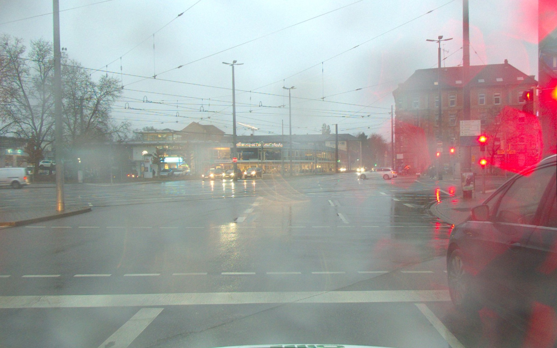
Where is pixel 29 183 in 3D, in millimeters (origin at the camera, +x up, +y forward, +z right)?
(-1071, 41762, -22597)

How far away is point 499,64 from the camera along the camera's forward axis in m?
10.0

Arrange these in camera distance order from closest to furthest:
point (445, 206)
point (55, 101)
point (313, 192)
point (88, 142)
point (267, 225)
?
1. point (267, 225)
2. point (55, 101)
3. point (313, 192)
4. point (445, 206)
5. point (88, 142)

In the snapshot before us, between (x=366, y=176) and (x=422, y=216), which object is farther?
(x=366, y=176)

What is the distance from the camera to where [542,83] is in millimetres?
9793

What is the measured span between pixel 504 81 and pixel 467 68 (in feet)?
2.65

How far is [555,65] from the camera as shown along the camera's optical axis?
9.56 metres

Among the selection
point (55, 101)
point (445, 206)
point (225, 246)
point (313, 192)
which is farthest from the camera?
point (445, 206)

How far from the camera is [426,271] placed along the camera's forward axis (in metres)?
7.24

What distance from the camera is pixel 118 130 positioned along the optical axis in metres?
79.8

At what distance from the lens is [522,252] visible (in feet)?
12.8

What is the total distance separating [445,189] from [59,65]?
136ft

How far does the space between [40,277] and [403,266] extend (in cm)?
543

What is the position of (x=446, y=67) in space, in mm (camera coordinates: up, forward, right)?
(2179, 10322, 3598)

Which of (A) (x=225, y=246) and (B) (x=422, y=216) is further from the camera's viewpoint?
(B) (x=422, y=216)

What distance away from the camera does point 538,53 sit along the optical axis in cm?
970

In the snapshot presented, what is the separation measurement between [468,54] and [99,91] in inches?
3057

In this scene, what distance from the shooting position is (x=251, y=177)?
2251 inches

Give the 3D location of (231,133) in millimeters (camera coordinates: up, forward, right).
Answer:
(4363, 56883, -6296)

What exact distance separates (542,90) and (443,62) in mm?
2065

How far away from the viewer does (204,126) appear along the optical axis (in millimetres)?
56424

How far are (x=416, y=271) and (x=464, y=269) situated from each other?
195 centimetres

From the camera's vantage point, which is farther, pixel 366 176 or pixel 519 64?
pixel 366 176
